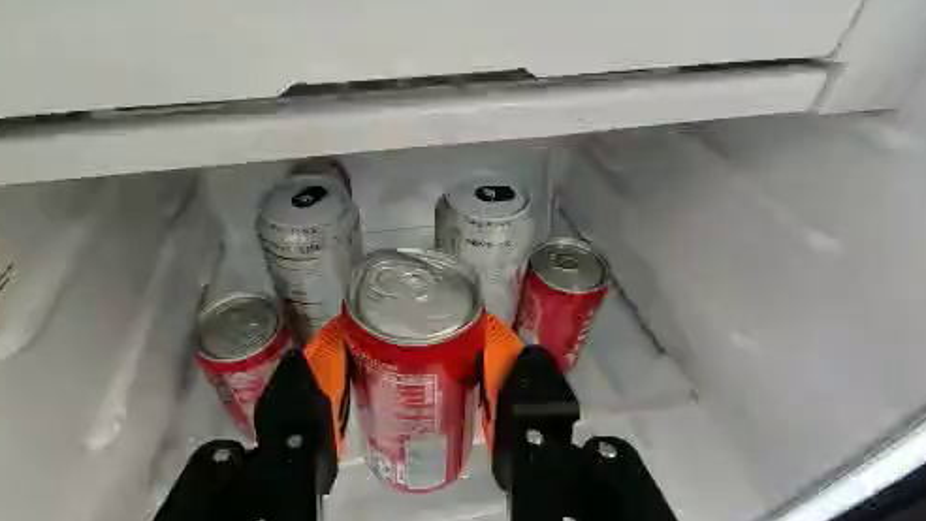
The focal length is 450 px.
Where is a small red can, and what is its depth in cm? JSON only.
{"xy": [243, 341], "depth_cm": 26.6}
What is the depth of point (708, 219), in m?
0.307
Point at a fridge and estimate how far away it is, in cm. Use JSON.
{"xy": [742, 313], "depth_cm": 29.1}
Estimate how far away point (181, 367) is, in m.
0.353
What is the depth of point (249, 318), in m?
0.278
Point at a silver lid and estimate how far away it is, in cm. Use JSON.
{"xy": [416, 296], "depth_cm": 16.7}
